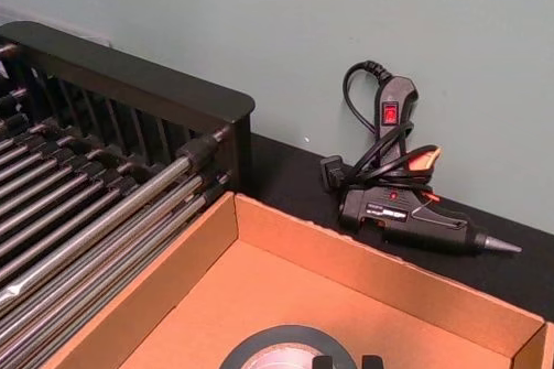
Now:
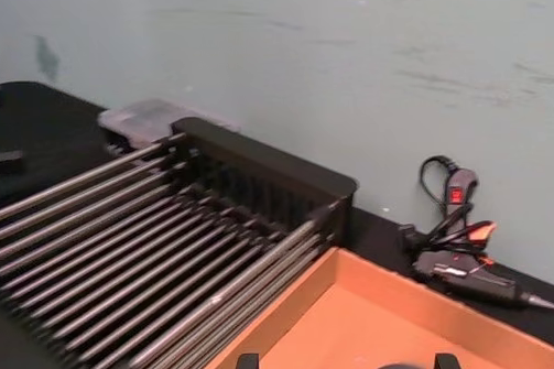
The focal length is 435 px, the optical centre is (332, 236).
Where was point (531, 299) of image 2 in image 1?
[487, 241]
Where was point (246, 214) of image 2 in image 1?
[117, 154]
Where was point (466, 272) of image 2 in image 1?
[406, 213]
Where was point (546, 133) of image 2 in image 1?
[505, 19]
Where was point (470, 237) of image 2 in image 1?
[410, 167]
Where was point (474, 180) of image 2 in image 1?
[411, 91]
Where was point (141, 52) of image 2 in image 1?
out of view
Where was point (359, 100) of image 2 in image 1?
out of view
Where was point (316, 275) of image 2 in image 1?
[205, 233]
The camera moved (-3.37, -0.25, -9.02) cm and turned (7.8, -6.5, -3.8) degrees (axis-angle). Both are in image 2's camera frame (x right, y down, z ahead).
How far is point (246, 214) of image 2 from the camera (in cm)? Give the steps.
In image 1: (117, 154)
Lens distortion: small
Corrected for the turn = (117, 154) rotated by (-7.8, 6.5, 3.8) degrees = (182, 205)
Parallax in x = 182 − 246 = -64 px
Pixels from centre = 182 − 332 = -150 px
Depth = (focal length × move right − pixels from centre × move ahead) / parallax = (435 × (-3.37) − (-150) × (-9.02)) / (-64) = (-1465.95 − 1353) / (-64) = -2818.95 / (-64) = 44.0 cm
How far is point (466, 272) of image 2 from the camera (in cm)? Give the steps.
In image 1: (406, 213)
Lens distortion: small
Corrected for the turn = (406, 213) rotated by (-7.8, 6.5, 3.8) degrees = (458, 279)
Parallax in x = 458 − 466 = -8 px, too small to triangulate
Depth by eye ≈ 37.2 cm
